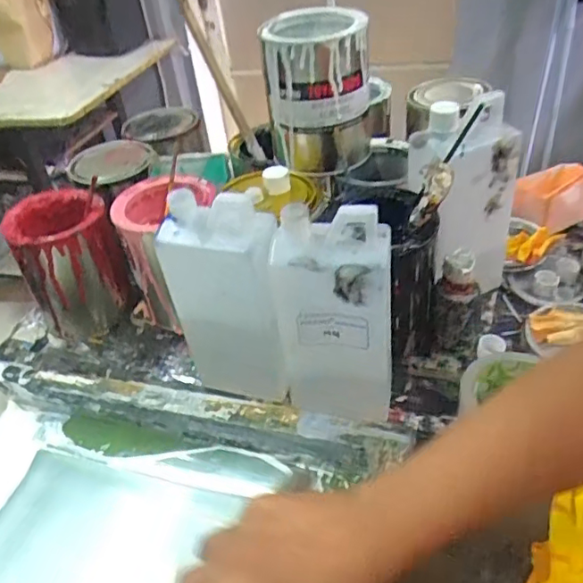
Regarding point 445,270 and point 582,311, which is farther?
point 582,311

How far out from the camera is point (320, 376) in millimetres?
525

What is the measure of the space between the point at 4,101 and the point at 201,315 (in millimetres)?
1320

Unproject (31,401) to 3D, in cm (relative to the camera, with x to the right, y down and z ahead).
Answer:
(-26.4, 11.2, 59.9)

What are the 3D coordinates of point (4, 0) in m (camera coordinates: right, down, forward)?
(-0.796, -0.809, 1.653)

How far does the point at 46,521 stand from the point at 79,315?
9.69 inches

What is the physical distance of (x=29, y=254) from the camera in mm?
624

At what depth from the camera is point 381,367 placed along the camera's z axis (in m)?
0.503

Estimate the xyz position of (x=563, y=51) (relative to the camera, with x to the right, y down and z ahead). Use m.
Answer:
(0.947, -0.835, 2.015)

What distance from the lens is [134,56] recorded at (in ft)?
6.241

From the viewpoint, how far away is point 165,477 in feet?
1.709

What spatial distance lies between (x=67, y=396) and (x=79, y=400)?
1.3 centimetres

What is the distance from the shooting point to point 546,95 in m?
2.111

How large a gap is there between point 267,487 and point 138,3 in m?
1.774

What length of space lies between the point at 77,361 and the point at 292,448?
0.306 metres

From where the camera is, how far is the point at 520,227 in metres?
0.745

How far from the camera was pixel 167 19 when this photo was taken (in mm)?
1866

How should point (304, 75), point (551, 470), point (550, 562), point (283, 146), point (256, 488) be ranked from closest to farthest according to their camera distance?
point (551, 470) → point (550, 562) → point (256, 488) → point (304, 75) → point (283, 146)

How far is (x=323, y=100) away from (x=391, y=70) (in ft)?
5.954

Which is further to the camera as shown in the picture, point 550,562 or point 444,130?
point 444,130

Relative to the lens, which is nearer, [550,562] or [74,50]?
[550,562]

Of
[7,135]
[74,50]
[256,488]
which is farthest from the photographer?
[74,50]

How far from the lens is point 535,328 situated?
612 millimetres
